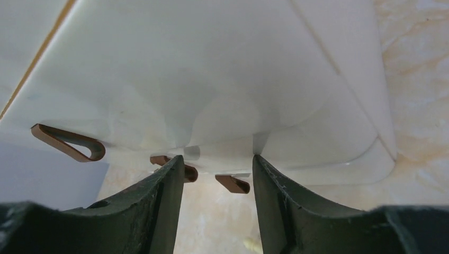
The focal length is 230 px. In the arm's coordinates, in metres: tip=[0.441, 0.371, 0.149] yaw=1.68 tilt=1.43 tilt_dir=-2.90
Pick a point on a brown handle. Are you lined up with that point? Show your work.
Brown handle: pixel (53, 136)
Going straight down, the gripper lands at: (301, 194)
Gap right in the picture ≈ -0.056 m
Gap up in the picture ≈ 0.005 m
Picture right, in the arm's axes = (cos(yaw), sin(yaw)) = (cos(1.68), sin(1.68)) = (-0.109, 0.994)
Picture up, in the arm's axes = (-sin(yaw), cos(yaw)) = (-0.994, -0.109)
Move = gap right × picture right + gap up × picture up = -0.056 × (-0.109, 0.994) + 0.005 × (-0.994, -0.109) = (0.001, -0.056) m
Target = tip + move = (0.441, 0.371) + (0.001, -0.056) = (0.442, 0.315) m
Length of the move = √(0.001² + (-0.056)²) = 0.056 m
Lined up (within 0.02 m)? 0.056 ≥ 0.02, so no
